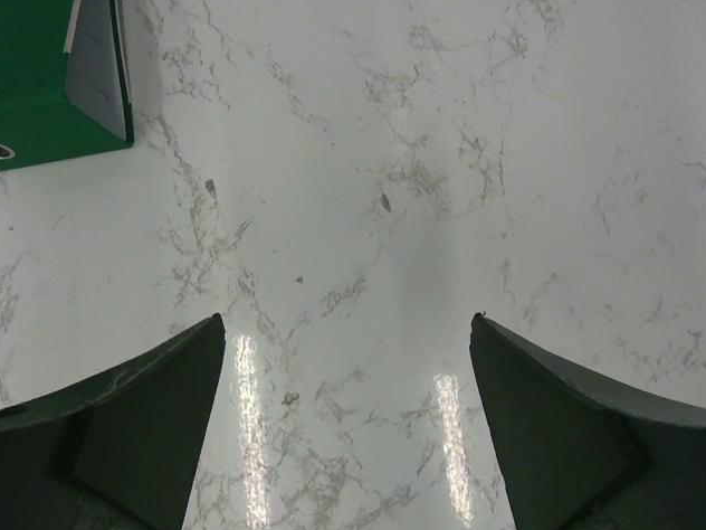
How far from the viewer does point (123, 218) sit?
325 mm

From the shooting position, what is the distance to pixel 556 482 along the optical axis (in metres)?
0.087

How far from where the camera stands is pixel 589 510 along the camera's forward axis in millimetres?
76

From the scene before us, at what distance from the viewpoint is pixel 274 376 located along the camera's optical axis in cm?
30.3

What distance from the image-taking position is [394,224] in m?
0.303

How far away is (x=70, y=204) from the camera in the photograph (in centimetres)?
33.1

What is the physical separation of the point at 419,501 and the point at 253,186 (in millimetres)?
245

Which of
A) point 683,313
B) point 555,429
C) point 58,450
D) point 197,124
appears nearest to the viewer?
point 58,450

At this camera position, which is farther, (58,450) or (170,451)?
(170,451)

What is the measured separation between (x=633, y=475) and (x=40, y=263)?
388mm

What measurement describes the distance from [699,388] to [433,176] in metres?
0.216

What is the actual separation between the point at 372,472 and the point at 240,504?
9.5 centimetres

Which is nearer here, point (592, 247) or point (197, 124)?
point (592, 247)

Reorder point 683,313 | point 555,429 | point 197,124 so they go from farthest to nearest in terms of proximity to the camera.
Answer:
1. point 197,124
2. point 683,313
3. point 555,429

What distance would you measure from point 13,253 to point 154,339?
0.445 feet

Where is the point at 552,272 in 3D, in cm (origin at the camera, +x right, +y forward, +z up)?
(13.2, 28.9, -0.5)

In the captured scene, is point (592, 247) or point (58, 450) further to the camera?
point (592, 247)

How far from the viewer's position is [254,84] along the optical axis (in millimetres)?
323

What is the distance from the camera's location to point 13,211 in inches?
13.24

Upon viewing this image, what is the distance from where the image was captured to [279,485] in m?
0.296

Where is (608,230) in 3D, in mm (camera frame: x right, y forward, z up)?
(169, 287, 23)

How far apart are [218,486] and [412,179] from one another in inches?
9.96

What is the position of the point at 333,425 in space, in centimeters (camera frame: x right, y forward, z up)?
(-1.3, 29.5, -10.9)
